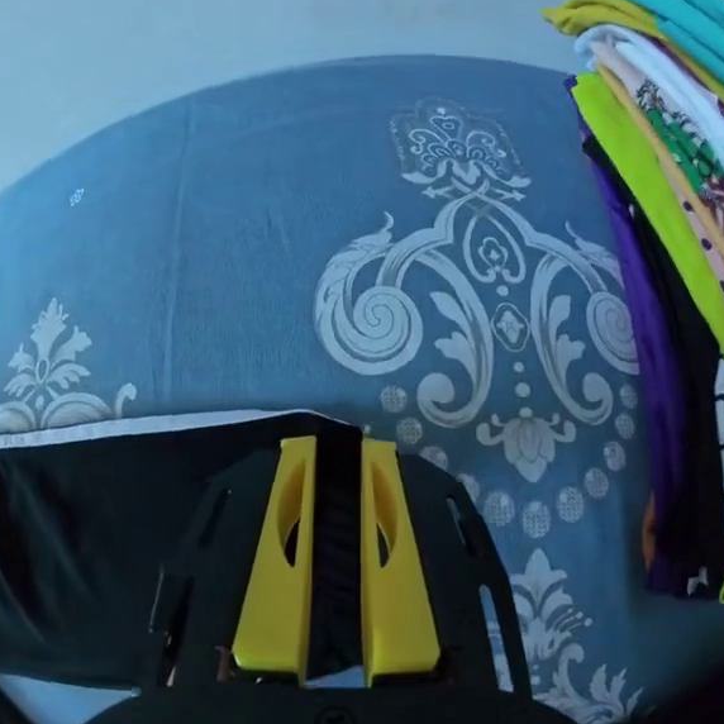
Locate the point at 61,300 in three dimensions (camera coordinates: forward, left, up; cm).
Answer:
(23.4, 24.6, 6.8)

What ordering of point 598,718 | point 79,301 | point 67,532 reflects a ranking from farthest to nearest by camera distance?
point 79,301, point 67,532, point 598,718

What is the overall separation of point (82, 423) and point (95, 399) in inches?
0.80

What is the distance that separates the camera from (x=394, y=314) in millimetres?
200

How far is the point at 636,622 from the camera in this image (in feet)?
0.423

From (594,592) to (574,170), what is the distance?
28.6 cm

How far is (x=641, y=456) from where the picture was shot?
16.3 centimetres

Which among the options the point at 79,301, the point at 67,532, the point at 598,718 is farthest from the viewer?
the point at 79,301

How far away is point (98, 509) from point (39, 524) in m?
0.063

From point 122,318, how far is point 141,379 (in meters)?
0.053

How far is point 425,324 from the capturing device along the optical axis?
19.6cm

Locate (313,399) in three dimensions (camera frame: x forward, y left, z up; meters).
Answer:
(0.188, 0.026, -0.019)

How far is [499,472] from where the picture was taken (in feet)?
0.548

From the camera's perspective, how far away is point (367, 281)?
208 millimetres

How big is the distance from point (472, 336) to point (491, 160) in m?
0.145

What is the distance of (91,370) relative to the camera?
210 mm

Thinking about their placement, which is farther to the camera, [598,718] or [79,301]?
[79,301]

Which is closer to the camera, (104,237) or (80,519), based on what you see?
(80,519)

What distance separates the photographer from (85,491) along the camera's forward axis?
6.80 inches

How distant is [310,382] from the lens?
0.191m

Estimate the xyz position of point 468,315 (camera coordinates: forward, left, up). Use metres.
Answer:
(0.196, -0.059, 0.027)

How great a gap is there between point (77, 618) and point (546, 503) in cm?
30.6

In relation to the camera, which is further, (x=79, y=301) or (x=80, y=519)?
(x=79, y=301)
